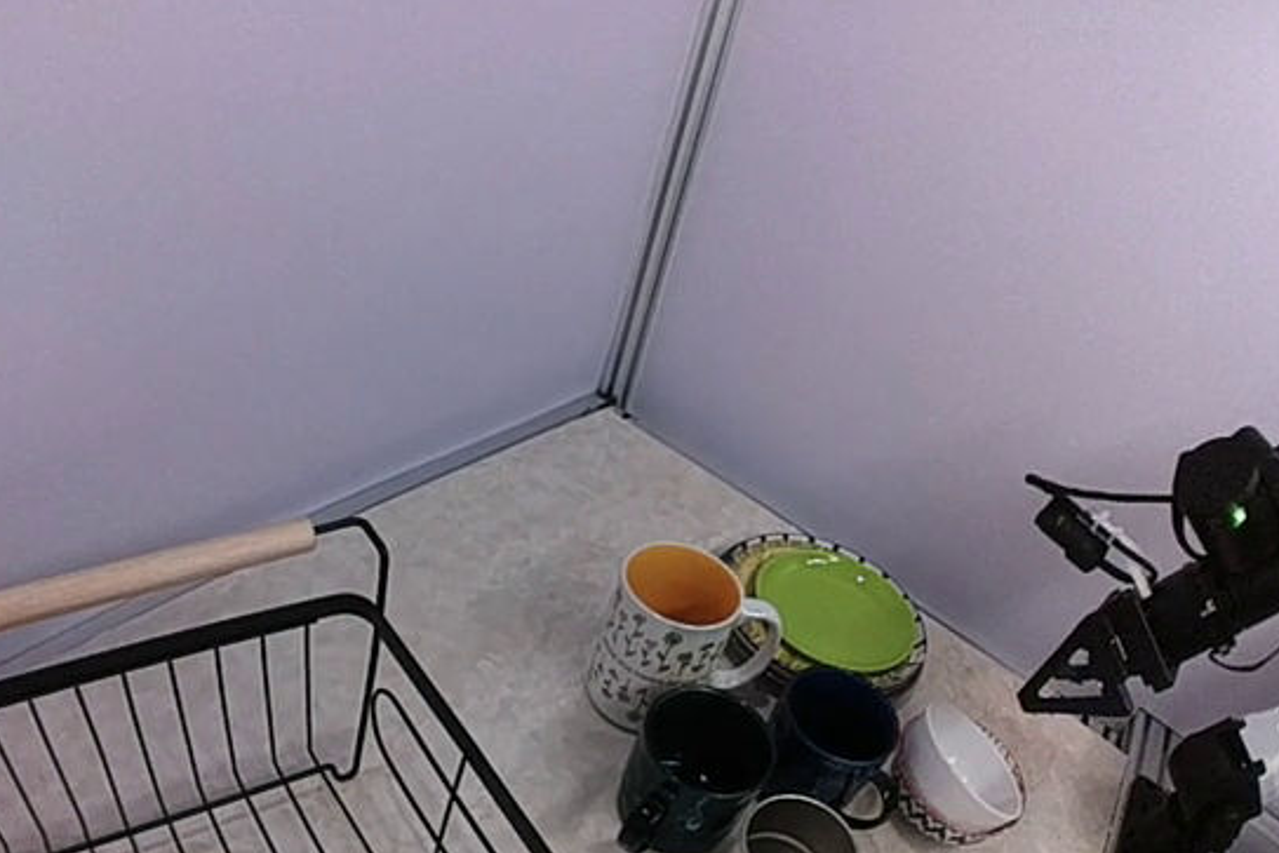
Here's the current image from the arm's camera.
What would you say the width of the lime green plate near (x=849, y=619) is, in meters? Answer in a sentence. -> The width across the lime green plate near (x=849, y=619) works out to 0.150 m.
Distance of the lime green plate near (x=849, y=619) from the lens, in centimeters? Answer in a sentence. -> Relative to the camera, the lime green plate near (x=849, y=619) sits at a depth of 70.9 cm.
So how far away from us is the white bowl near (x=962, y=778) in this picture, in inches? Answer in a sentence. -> From where the picture was taken, the white bowl near (x=962, y=778) is about 21.2 in away.
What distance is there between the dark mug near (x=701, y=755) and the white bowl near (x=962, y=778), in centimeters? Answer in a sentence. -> The distance of the dark mug near (x=701, y=755) from the white bowl near (x=962, y=778) is about 19.3 cm.
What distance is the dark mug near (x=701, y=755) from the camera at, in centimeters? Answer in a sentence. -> In this image, the depth of the dark mug near (x=701, y=755) is roughly 54.6 cm.
